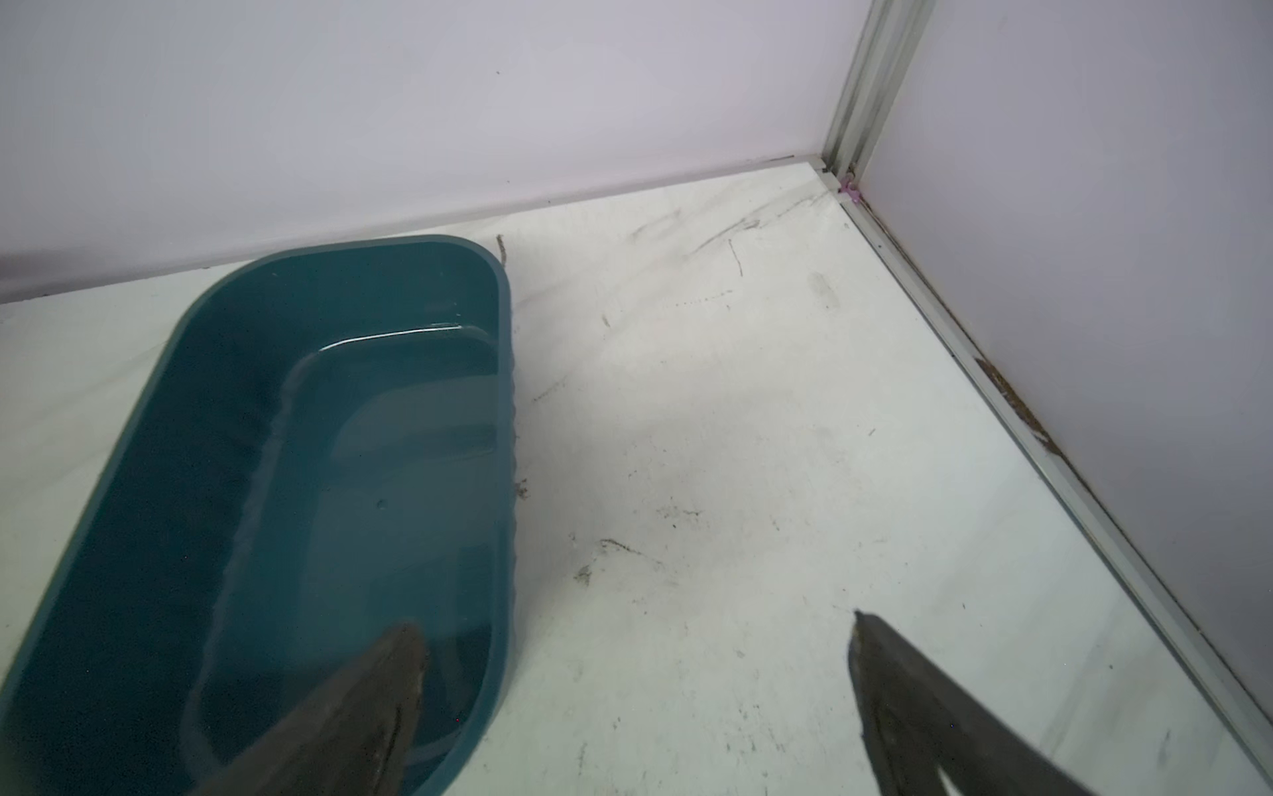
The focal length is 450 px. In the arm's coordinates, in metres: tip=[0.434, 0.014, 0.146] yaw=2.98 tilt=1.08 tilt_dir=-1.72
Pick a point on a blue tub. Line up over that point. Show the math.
Blue tub: at (138, 483)
Where the gripper would land: (632, 681)
Gap right in the picture ≈ -0.207 m
Gap up in the picture ≈ 0.066 m
Picture right, in the arm's axes = (cos(yaw), sin(yaw)) = (cos(2.98), sin(2.98)) = (-0.987, 0.161)
Picture up, in the arm's axes = (-sin(yaw), cos(yaw)) = (-0.161, -0.987)
Move = gap right × picture right + gap up × picture up = -0.207 × (-0.987, 0.161) + 0.066 × (-0.161, -0.987) = (0.194, -0.098) m
New position = tip + move = (0.434, 0.014) + (0.194, -0.098) = (0.628, -0.084) m
Distance to move = √(0.194² + (-0.098)²) = 0.217 m
Lined up to begin with (within 0.02 m)? 0.217 ≥ 0.02, so no
